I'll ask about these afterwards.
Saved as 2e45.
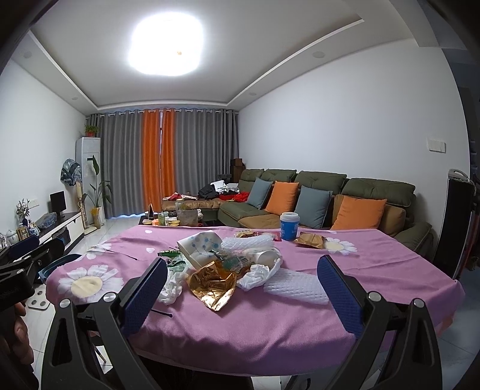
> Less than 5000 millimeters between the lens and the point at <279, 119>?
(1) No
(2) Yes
(2) Yes
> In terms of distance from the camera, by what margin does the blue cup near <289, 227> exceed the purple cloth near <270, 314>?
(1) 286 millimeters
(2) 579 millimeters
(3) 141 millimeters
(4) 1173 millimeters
(1) 286 millimeters
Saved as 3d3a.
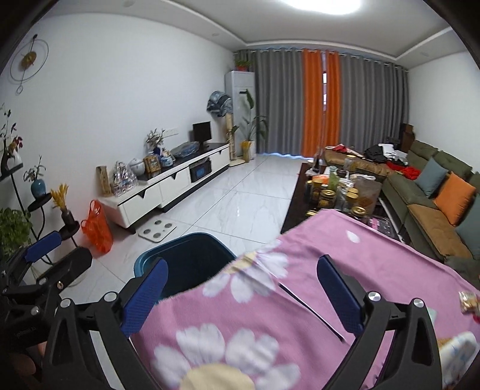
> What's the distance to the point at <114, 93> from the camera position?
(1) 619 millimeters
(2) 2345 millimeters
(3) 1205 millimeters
(3) 1205 millimeters
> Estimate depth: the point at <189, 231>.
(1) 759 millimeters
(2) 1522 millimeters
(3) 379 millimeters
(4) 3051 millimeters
(2) 1522 millimeters
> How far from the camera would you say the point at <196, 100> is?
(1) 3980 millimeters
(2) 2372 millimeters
(2) 2372 millimeters
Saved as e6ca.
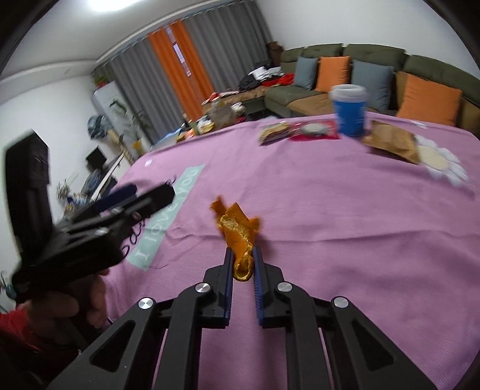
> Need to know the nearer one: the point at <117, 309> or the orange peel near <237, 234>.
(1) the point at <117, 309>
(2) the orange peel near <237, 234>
(2) the orange peel near <237, 234>
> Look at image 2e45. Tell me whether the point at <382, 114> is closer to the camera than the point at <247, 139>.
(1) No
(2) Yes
(2) Yes
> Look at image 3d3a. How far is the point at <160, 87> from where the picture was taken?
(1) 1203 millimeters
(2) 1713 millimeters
(2) 1713 millimeters
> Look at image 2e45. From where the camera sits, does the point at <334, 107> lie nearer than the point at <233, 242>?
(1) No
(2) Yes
(1) No
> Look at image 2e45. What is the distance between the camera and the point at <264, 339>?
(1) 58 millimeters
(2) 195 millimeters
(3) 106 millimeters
(2) 195 millimeters
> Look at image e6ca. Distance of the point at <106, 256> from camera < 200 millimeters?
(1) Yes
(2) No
(1) Yes
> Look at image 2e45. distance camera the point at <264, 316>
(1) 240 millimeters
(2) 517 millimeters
(1) 240 millimeters
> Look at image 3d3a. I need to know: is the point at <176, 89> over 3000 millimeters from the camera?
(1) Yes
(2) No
(2) No
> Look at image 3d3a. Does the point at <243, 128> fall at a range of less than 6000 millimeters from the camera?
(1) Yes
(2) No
(1) Yes
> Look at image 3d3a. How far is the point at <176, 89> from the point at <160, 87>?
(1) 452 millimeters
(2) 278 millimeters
(2) 278 millimeters
